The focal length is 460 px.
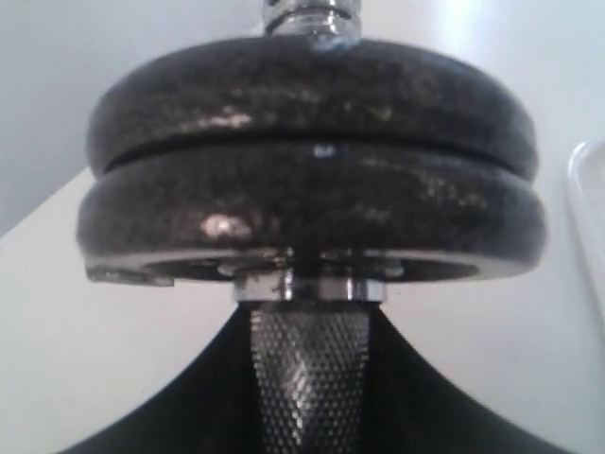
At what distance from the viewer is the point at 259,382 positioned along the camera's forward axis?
85 mm

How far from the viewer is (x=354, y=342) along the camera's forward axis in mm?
85

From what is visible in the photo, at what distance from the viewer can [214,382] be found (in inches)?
2.96

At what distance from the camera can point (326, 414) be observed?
0.268 feet

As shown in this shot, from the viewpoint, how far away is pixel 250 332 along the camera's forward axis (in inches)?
3.52

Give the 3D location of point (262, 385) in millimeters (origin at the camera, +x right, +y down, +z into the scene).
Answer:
(-7, 33, 85)

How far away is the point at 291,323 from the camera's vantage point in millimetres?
83

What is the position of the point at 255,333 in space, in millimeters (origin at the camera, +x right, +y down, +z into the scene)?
(-8, 24, 88)

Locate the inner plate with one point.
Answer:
[312, 202]

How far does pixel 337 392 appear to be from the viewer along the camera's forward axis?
8.2cm

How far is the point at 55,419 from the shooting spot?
0.763ft

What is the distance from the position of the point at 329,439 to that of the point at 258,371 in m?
0.02
